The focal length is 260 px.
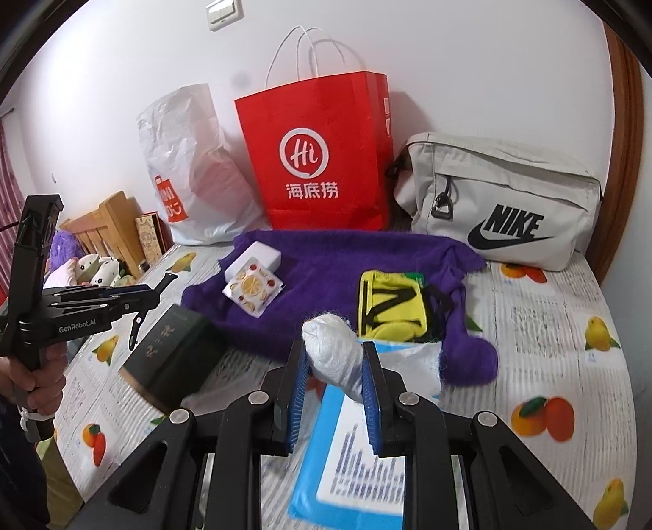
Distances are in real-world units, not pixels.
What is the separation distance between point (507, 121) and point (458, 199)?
214 mm

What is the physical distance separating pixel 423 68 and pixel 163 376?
57.5 cm

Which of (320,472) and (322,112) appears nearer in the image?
(320,472)

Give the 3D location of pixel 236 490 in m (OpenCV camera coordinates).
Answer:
(-0.020, 0.048, 0.038)

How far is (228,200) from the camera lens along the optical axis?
0.46m

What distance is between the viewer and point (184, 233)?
1.640 feet

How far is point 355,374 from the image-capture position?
0.345 feet

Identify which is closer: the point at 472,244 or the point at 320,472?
the point at 320,472

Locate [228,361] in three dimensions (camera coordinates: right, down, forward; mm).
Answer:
(-119, 116, 286)

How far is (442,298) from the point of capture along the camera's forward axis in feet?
0.85

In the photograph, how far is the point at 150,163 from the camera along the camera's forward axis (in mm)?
396

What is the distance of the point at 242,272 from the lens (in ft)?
1.14

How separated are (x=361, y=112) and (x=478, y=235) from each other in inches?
9.45

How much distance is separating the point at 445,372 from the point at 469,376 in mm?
29

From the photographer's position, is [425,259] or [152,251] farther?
[152,251]

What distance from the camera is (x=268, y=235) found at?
17.33 inches

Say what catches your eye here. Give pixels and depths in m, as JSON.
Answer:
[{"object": "white tissue wad", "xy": [335, 354], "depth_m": 0.105}, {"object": "blue tissue pack", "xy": [350, 469], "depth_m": 0.131}, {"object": "grey Nike pouch", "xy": [506, 202], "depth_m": 0.289}]

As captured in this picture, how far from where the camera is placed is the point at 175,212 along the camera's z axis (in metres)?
0.45
